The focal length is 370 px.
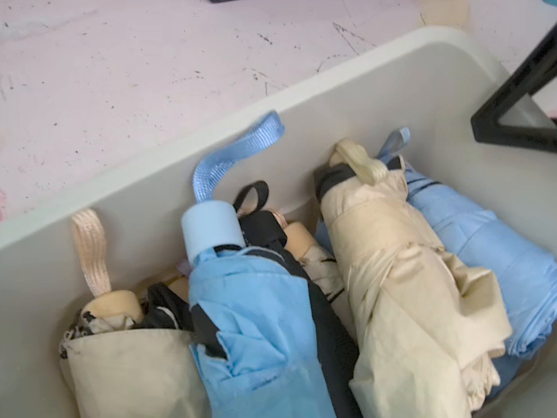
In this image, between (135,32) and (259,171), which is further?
(135,32)

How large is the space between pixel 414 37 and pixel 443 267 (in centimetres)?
12.4

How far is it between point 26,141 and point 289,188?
0.872 feet

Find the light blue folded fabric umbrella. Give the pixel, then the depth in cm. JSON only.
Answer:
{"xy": [262, 377], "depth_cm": 14.8}

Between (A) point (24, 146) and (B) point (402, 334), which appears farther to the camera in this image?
(A) point (24, 146)

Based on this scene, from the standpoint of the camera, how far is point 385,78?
217 mm

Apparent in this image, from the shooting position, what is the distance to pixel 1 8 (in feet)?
1.439

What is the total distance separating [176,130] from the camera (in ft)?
1.229

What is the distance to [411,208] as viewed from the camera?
0.731 feet

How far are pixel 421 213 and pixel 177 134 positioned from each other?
0.241 m

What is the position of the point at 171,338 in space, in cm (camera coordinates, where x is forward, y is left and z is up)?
(18.0, 5.0, -5.8)

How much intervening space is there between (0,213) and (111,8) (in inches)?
9.19

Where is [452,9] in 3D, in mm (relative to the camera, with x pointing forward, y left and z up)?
(446, -210, 222)

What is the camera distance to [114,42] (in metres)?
0.419

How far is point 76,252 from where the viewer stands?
19.2 cm

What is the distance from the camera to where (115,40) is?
0.420m

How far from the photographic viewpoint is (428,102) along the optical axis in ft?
0.814

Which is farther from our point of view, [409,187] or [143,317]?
[409,187]
